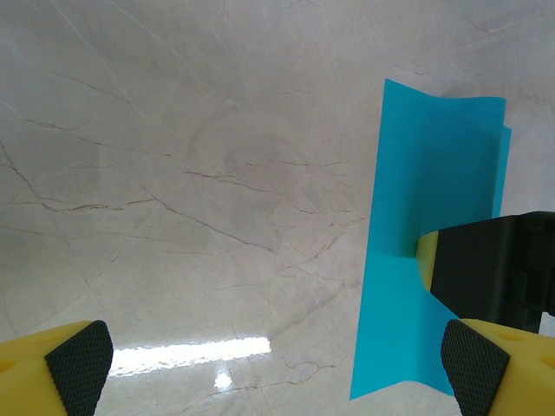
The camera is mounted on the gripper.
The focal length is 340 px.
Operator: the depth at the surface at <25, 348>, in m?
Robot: 0.072 meters
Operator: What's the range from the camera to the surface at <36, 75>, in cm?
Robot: 10.6 centimeters
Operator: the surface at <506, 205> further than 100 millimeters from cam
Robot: Yes
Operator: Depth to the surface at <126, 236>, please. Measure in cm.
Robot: 12.6 centimeters
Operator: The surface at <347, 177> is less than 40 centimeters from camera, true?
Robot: Yes
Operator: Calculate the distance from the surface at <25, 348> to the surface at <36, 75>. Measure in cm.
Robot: 8.3 centimeters
